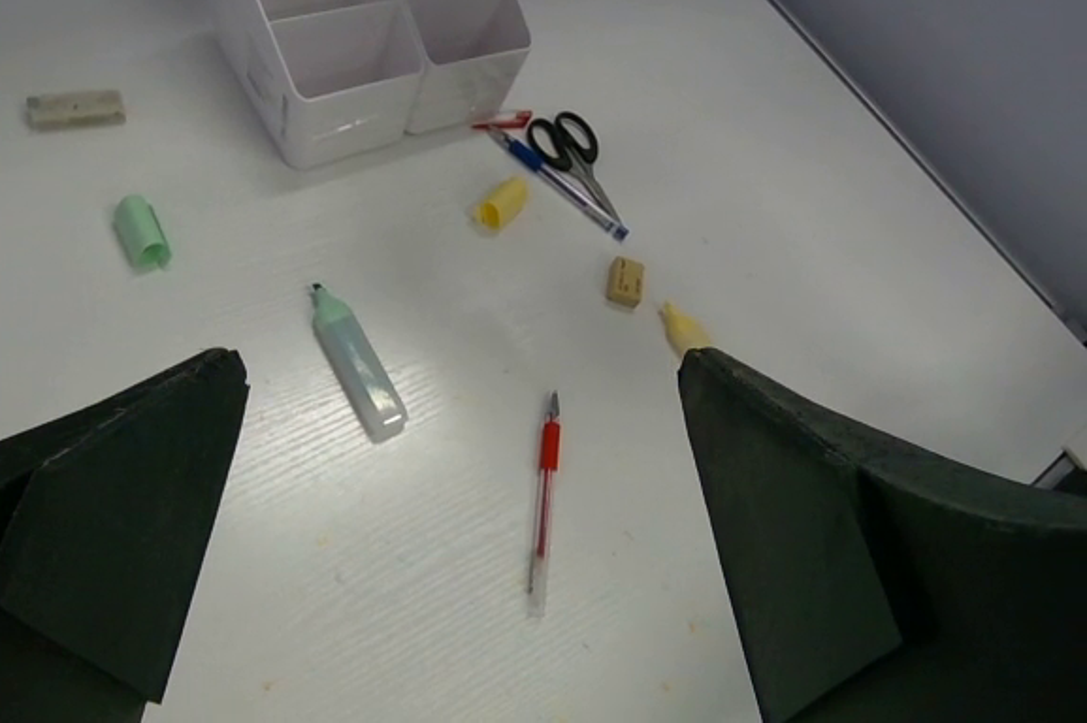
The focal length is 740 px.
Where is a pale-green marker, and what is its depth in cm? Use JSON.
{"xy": [368, 388], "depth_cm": 43.1}
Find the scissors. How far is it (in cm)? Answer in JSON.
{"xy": [569, 149], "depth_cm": 59.1}
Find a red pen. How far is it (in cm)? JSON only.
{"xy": [549, 450], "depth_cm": 44.6}
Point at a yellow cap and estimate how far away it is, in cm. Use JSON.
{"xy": [498, 209], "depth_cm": 51.6}
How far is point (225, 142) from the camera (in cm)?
49.8
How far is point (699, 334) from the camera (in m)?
0.53
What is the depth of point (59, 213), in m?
0.44
